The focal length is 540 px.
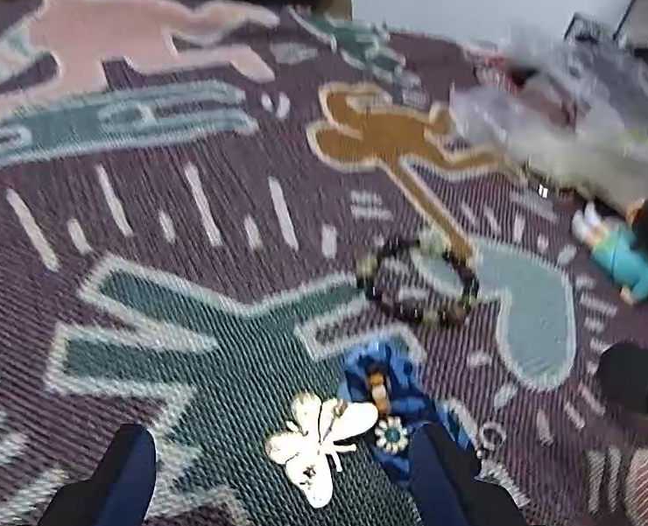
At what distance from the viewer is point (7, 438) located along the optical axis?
0.505 ft

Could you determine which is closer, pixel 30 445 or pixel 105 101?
pixel 30 445

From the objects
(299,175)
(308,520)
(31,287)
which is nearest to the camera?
(308,520)

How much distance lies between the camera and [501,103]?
407 millimetres

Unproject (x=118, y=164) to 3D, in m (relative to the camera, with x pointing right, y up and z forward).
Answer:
(-0.109, 0.054, 0.270)

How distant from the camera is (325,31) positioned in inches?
18.37

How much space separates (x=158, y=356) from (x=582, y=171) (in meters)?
0.305

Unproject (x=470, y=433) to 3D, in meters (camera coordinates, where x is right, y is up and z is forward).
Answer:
(0.063, -0.071, 0.215)

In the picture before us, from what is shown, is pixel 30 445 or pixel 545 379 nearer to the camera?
pixel 30 445

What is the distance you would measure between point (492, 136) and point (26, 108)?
308mm

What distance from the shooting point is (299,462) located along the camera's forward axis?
18.3cm

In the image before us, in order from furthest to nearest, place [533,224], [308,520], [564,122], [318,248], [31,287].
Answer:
[564,122] → [533,224] → [318,248] → [31,287] → [308,520]

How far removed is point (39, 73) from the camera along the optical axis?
317 millimetres

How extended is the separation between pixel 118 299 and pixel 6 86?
0.201 metres

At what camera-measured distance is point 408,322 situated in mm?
251

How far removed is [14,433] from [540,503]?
0.205 metres

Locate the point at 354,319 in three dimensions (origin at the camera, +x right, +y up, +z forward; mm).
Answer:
(14, -25, 243)

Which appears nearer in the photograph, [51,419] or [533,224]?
[51,419]

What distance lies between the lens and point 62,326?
192 millimetres

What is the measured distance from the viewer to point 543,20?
880 mm

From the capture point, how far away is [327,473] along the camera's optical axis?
0.599 ft

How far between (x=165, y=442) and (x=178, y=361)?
1.39 inches

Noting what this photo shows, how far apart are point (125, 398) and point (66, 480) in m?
0.038
